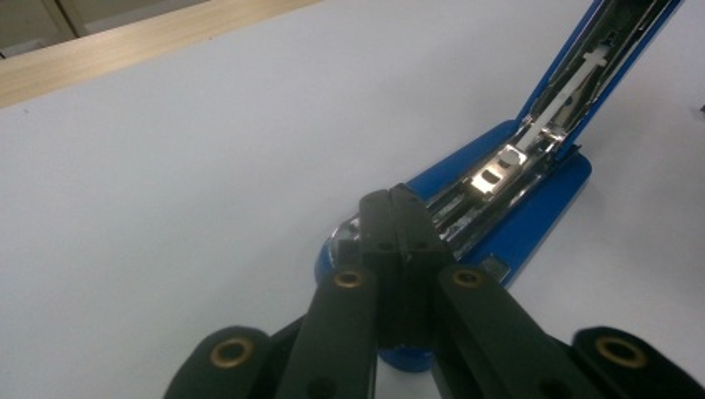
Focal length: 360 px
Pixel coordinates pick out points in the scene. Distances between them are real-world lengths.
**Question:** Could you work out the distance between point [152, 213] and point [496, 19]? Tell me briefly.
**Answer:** About 10.9 inches.

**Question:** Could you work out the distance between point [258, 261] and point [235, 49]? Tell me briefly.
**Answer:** About 6.3 inches.

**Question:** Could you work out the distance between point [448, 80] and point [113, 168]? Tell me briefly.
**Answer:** About 7.4 inches.

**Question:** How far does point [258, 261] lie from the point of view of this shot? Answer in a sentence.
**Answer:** The depth is 5.5 inches.

